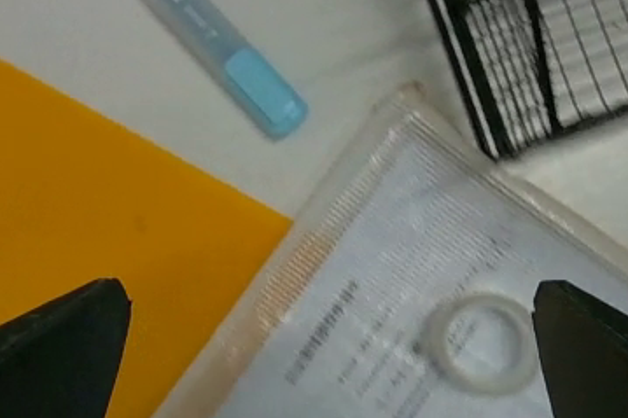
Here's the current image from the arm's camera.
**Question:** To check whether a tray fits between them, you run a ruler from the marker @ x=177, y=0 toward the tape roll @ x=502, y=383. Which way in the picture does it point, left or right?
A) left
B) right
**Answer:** B

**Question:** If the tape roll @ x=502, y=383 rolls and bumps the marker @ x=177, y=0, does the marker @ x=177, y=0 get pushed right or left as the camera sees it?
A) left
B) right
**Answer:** A

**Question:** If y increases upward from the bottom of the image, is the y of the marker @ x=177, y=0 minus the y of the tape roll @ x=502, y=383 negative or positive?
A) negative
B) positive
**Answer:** B

